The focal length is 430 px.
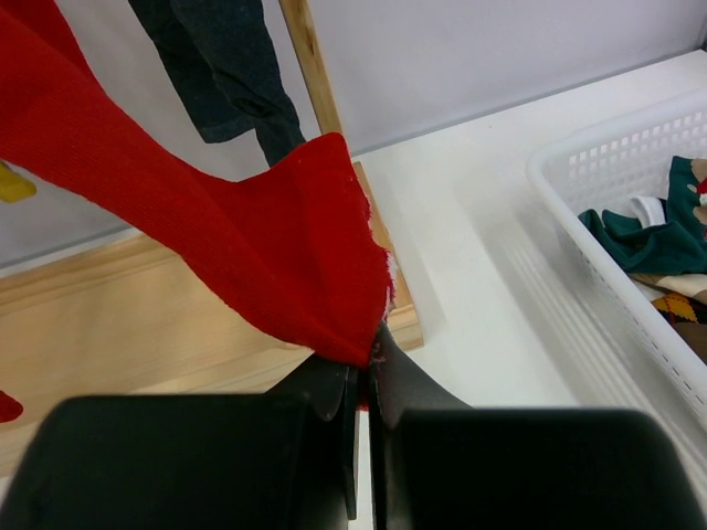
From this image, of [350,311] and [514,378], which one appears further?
[514,378]

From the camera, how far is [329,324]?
110 mm

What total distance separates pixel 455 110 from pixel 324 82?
0.39 meters

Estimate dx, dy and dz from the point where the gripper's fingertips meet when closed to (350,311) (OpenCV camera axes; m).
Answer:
(-0.003, -0.007, -0.036)

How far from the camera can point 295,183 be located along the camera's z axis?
0.431 ft

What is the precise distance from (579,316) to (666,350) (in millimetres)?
133

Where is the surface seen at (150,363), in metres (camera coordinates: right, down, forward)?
(-0.223, 0.105, 0.458)

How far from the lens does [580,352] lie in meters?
0.37

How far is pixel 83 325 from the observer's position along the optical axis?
0.52 meters

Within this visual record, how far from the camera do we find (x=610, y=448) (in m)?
0.03

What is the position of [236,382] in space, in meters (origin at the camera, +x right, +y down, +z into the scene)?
(-0.109, 0.104, 0.384)

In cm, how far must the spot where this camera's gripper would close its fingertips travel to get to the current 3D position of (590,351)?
30.4

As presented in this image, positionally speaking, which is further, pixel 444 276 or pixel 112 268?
pixel 112 268

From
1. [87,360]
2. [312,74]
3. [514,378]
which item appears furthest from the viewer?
[87,360]

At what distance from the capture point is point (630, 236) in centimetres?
36.9

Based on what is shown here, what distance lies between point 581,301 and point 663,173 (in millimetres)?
156

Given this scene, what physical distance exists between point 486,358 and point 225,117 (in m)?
0.35

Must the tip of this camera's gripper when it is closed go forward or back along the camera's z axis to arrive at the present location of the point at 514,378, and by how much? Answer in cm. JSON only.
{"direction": "forward", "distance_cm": 22.2}

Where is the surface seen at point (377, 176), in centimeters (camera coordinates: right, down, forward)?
(2.4, -12.1, 58.3)

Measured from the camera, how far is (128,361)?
1.532 ft

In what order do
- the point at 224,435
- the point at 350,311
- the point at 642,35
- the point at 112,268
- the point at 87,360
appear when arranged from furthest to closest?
the point at 642,35 → the point at 112,268 → the point at 87,360 → the point at 350,311 → the point at 224,435

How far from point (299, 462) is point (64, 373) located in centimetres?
55.1

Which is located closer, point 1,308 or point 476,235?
point 476,235

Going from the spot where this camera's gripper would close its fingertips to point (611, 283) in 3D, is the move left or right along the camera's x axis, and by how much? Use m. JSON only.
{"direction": "right", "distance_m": 0.174}

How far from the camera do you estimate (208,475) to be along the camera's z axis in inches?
1.22

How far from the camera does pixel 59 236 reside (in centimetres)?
65.0

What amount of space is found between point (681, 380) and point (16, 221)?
2.627 feet
